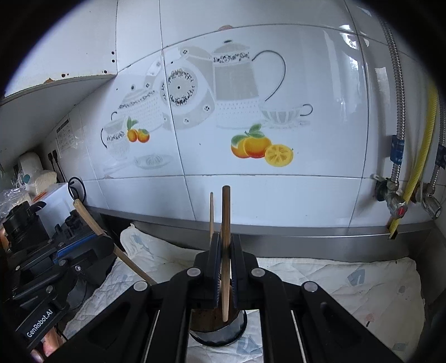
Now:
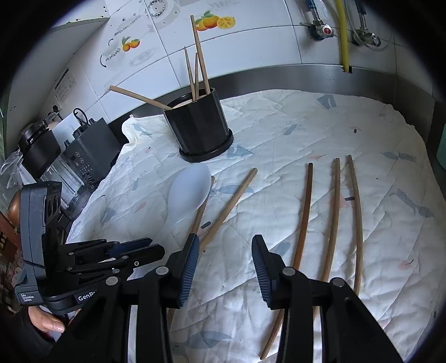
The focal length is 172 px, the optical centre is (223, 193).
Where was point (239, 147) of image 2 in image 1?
[250, 341]
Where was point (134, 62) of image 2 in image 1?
[140, 163]
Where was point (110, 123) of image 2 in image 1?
[107, 216]
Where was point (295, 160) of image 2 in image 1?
out of view
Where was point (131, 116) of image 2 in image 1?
[133, 225]
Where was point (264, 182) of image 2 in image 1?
out of view
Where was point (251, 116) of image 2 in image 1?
hidden
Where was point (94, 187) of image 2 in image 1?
[87, 288]
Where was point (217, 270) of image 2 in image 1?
out of view
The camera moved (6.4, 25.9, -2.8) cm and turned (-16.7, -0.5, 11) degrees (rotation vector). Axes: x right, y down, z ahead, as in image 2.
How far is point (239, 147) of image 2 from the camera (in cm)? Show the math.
In image 1: (250, 341)
Lens distortion: too large to triangulate
Estimated depth: about 30.6 cm
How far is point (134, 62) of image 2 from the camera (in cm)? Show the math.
In image 1: (140, 163)
Lens distortion: too large to triangulate
Estimated depth: about 34.3 cm
